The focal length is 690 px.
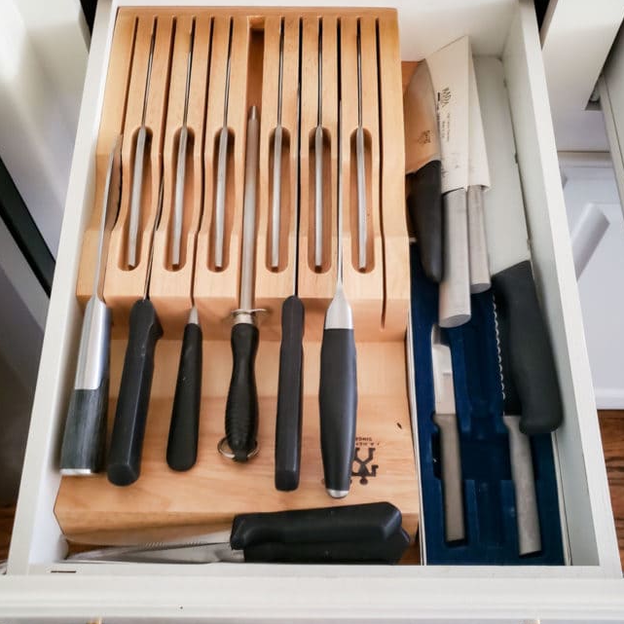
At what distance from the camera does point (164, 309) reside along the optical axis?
60cm

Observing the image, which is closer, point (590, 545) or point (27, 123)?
point (590, 545)

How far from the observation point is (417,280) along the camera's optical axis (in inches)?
26.7

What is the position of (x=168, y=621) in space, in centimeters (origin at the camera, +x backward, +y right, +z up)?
(-47, -10, -21)

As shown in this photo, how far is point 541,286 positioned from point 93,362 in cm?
39

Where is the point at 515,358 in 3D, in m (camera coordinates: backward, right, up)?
(-0.59, 0.17, -0.04)

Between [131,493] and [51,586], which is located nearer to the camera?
[51,586]

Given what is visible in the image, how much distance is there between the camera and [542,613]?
44cm

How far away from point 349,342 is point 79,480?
0.80ft

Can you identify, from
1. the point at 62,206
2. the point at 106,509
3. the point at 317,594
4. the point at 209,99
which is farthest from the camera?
the point at 62,206

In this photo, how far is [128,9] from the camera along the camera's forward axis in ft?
2.34

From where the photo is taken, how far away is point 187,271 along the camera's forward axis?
59 centimetres

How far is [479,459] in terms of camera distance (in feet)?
2.01

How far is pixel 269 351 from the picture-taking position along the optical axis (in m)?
0.63

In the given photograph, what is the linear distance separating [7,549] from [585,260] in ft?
3.27

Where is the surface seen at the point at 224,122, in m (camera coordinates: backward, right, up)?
(-0.66, -0.08, 0.18)

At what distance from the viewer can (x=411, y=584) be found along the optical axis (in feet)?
1.47

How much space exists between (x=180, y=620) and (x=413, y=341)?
12.6 inches

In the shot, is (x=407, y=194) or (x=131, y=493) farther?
(x=407, y=194)

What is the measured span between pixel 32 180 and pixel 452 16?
48 centimetres

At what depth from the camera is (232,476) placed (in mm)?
560

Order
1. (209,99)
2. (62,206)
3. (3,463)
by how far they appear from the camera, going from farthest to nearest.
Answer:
(3,463) → (62,206) → (209,99)

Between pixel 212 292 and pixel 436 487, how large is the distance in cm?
25
